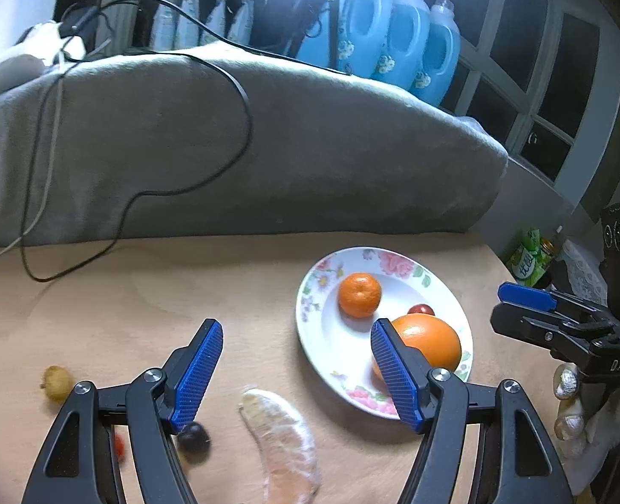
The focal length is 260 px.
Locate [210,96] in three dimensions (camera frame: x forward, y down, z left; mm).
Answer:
(177, -128, 80)

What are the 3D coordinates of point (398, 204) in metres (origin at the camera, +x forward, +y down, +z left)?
(0.337, -0.064, -0.120)

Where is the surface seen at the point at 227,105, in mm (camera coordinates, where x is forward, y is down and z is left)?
(188, -124, 68)

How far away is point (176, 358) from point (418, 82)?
645 mm

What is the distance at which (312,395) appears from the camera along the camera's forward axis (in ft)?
0.598

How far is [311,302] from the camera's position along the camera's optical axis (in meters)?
0.220

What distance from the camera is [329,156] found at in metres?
0.257

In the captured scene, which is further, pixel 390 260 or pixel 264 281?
pixel 390 260

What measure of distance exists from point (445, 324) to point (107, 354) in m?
0.270

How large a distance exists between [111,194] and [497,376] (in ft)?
1.510

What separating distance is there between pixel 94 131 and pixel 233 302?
0.205 m

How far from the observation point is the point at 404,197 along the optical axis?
0.331m

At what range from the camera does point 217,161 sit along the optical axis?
22.2cm

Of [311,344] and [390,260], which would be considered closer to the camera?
[311,344]

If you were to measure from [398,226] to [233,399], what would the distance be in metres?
0.312

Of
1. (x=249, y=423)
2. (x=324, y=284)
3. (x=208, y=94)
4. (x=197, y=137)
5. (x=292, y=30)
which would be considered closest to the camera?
(x=249, y=423)

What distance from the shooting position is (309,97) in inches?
8.09

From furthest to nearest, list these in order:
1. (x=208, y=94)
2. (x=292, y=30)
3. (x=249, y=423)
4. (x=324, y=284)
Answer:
1. (x=292, y=30)
2. (x=324, y=284)
3. (x=208, y=94)
4. (x=249, y=423)

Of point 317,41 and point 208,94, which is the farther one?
point 317,41

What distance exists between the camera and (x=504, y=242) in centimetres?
55.4

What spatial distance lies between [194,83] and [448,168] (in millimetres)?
321

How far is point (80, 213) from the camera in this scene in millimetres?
196

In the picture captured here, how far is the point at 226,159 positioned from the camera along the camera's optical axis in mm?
224
